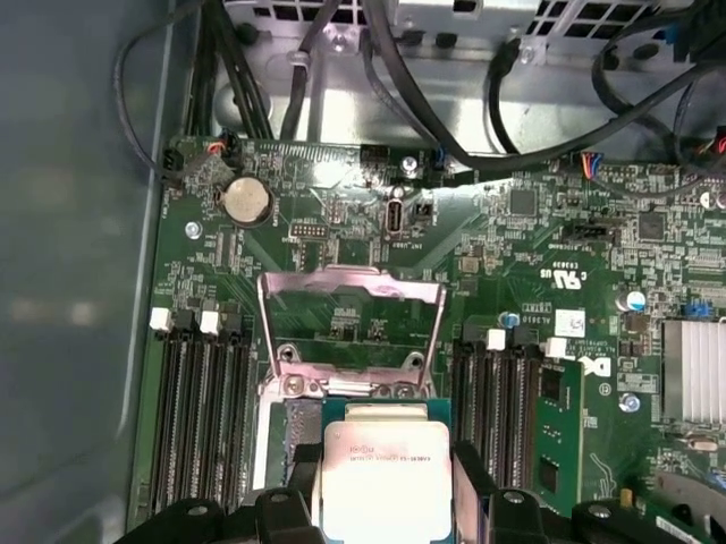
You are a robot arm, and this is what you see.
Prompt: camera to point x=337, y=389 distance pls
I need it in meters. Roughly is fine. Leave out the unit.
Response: 0.19

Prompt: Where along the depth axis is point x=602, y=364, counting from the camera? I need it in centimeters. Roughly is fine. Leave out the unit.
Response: 19

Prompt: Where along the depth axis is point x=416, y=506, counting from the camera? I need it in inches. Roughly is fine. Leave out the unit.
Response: 6

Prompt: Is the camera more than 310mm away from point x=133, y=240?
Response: no

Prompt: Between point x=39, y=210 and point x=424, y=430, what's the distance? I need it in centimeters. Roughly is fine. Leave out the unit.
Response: 14

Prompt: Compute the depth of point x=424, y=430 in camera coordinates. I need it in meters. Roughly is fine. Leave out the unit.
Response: 0.15

